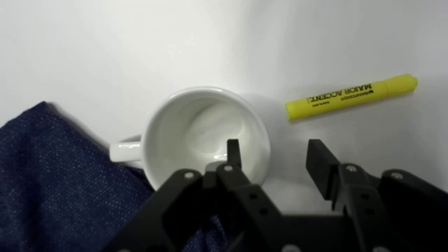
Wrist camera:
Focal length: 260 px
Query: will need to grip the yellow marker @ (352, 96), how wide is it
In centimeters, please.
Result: 1.7 centimeters, roughly.
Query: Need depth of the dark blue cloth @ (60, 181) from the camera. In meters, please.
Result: Around 0.256 meters.
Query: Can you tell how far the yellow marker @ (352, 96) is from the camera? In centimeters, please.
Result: The yellow marker @ (352, 96) sits about 23.7 centimeters away.
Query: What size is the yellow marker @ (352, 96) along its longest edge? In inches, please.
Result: I'd put the yellow marker @ (352, 96) at 4.8 inches.
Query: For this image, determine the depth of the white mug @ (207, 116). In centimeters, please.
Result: 26.5 centimeters, roughly.
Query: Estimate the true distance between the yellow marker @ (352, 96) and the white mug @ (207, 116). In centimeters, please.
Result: About 14.0 centimeters, straight-line.
